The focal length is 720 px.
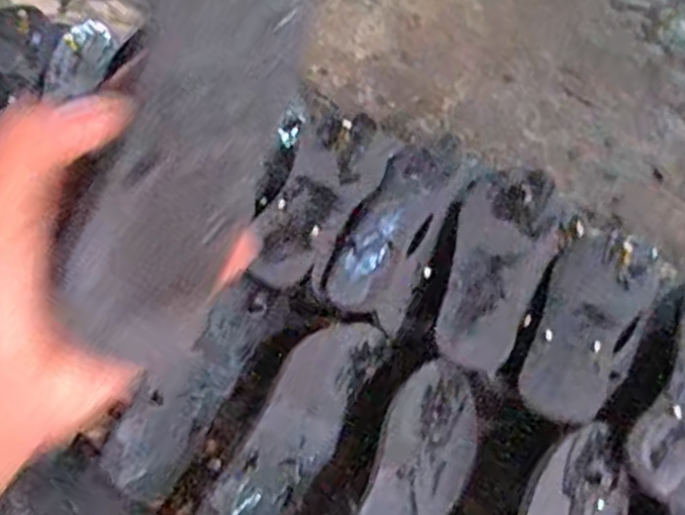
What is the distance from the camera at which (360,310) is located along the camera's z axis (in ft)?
2.235

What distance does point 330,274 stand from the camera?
2.334 feet

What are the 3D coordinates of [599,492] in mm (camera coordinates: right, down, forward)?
(212, 194, 595)

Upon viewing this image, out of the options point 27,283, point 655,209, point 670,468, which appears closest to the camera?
point 27,283

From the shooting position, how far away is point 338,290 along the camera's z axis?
69.2 centimetres

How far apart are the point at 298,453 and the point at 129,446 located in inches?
5.55

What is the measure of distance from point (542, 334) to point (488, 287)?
0.065 metres

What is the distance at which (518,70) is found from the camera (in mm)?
993

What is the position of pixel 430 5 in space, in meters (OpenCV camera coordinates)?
(0.130, -0.373, 1.070)

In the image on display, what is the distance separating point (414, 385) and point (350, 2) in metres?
0.648

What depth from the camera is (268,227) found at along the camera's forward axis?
0.710 meters

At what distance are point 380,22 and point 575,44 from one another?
0.929ft

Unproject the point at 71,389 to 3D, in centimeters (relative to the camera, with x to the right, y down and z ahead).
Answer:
(-10.4, 5.1, 27.6)

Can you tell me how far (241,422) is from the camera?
656 mm

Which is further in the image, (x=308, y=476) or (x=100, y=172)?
(x=308, y=476)

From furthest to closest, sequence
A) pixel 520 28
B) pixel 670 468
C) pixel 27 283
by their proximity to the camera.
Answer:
pixel 520 28, pixel 670 468, pixel 27 283

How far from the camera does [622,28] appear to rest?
3.537 ft

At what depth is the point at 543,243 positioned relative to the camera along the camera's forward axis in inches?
28.08

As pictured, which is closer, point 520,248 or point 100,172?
point 100,172

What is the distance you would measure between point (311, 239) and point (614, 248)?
0.303 metres

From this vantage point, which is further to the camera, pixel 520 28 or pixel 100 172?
pixel 520 28

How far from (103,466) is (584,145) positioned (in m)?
0.685

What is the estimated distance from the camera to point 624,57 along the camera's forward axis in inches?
40.72
